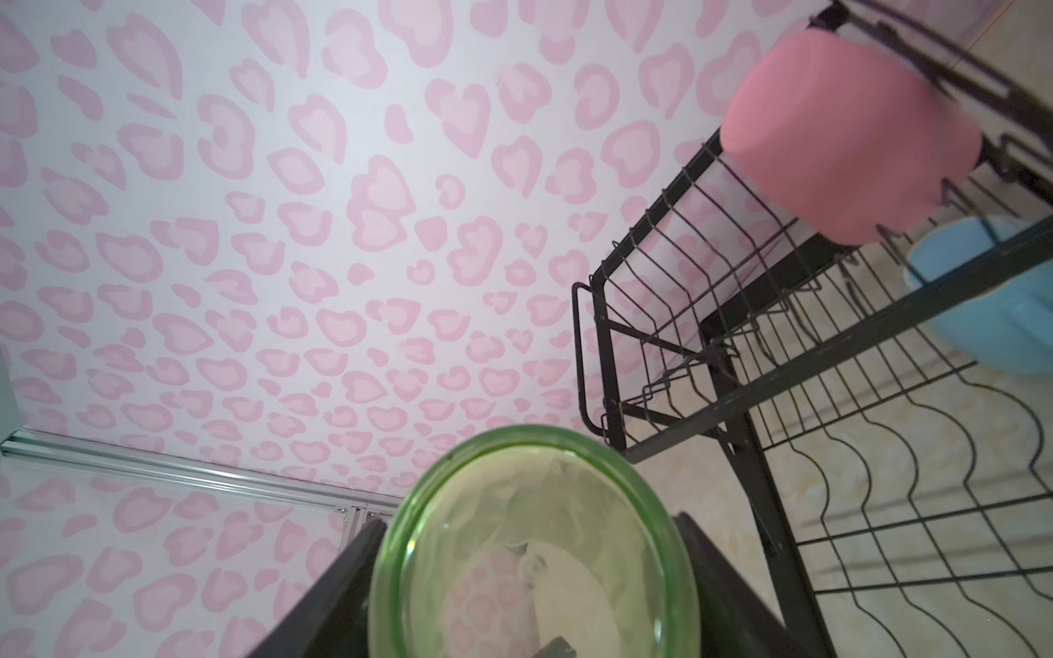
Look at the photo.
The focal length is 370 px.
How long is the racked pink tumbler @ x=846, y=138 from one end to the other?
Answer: ~0.116 metres
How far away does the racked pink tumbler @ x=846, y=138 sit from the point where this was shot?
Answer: ~0.180 metres
